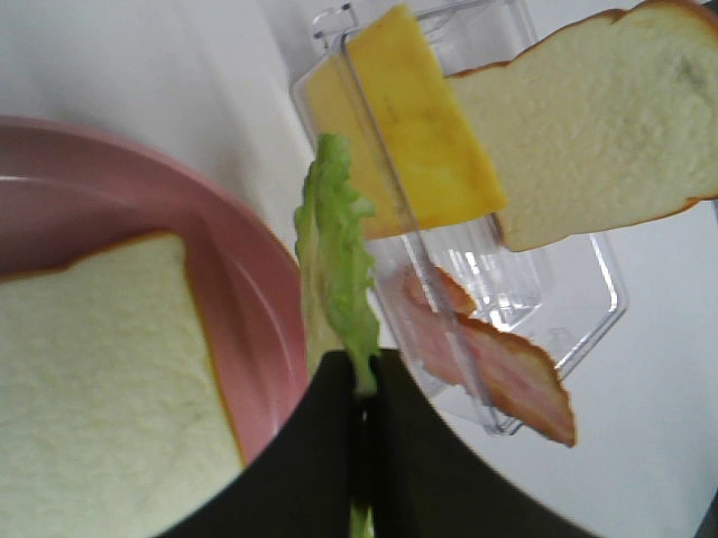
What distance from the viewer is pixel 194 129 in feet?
0.755

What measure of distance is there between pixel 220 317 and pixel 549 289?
0.763 feet

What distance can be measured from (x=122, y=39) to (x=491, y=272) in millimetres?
228

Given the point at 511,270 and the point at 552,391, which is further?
the point at 511,270

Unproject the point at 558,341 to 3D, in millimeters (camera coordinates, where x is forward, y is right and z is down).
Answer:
(314, 113, 55)

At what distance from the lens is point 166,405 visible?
0.185 metres

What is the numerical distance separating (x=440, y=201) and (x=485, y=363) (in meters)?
0.072

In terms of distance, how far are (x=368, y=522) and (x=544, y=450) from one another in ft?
0.915

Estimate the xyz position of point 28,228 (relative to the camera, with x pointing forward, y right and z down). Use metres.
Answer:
(0.181, -0.107, -0.005)

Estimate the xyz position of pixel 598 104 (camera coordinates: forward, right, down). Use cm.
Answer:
(26.7, 11.6, -6.7)

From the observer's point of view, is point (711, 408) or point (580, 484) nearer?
point (580, 484)

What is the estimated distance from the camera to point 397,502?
6.7cm

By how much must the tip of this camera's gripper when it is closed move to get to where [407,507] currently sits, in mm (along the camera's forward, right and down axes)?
(-56, 6, -1)

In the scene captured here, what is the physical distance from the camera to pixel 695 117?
0.809ft

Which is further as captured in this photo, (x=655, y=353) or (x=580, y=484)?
(x=655, y=353)

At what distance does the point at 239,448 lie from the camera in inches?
7.99

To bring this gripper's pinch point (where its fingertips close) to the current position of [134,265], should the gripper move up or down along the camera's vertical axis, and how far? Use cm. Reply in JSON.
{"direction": "up", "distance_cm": 2.5}

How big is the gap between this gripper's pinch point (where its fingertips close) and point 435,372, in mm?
155

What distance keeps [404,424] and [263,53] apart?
0.688 ft

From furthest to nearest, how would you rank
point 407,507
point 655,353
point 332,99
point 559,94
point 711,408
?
1. point 711,408
2. point 655,353
3. point 559,94
4. point 332,99
5. point 407,507

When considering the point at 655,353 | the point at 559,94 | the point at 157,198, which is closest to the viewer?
the point at 157,198

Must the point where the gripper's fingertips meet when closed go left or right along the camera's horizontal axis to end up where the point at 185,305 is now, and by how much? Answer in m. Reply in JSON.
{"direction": "left", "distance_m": 0.059}

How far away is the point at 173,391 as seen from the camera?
0.611 ft

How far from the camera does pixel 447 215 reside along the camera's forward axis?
215 millimetres

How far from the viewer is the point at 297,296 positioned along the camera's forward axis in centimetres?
21.3

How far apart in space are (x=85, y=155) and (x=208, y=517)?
14.7 centimetres

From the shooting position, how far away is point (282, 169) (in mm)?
253
